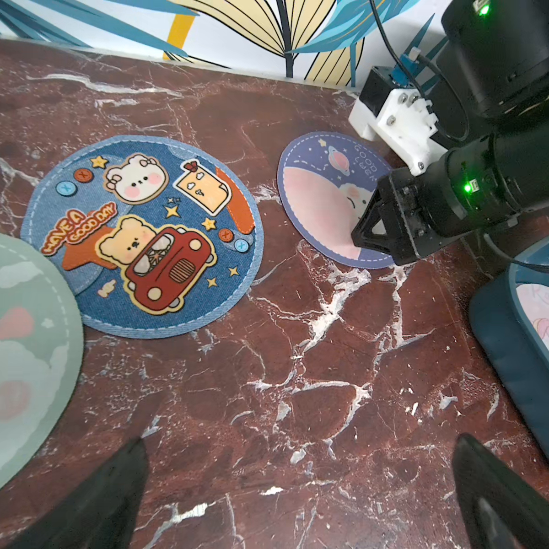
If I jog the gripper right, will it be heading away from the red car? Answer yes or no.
yes

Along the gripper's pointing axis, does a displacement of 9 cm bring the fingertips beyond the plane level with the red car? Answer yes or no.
no

